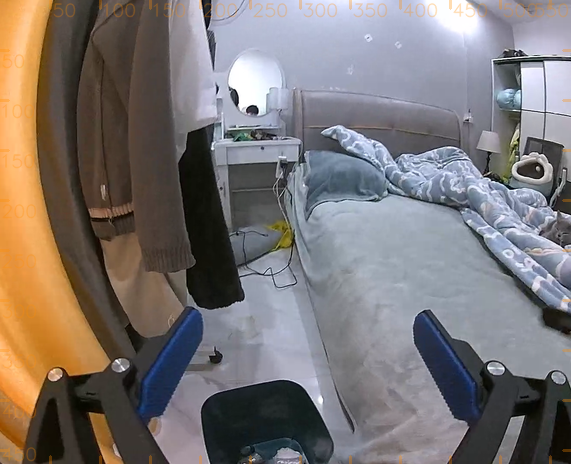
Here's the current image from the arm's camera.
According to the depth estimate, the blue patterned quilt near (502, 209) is 28.1 inches from the camera.
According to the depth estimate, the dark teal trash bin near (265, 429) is 21.4 inches from the camera.
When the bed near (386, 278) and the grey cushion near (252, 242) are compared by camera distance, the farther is the grey cushion.
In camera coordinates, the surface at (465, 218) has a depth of 35.2 inches.
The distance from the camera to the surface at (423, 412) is 10.7 inches.
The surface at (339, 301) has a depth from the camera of 26.6 inches.
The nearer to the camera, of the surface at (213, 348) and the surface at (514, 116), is the surface at (213, 348).
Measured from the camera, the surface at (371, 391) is 15.8 inches away.
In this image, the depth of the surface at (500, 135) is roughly 79.5 inches.
